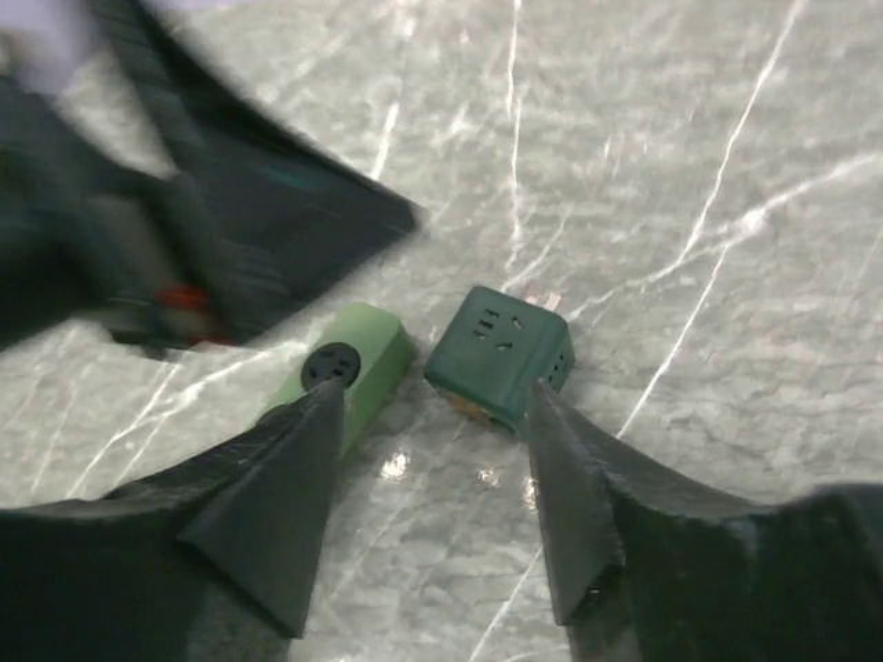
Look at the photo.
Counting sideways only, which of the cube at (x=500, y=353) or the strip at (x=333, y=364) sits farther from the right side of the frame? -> the strip
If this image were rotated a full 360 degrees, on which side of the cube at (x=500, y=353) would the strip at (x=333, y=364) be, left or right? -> left
